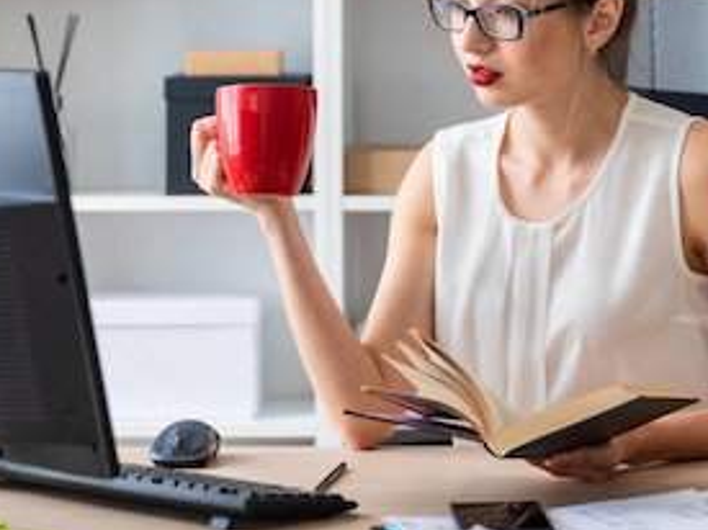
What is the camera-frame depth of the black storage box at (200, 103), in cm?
315.0
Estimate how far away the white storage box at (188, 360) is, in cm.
314.3
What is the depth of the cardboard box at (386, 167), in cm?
314.6
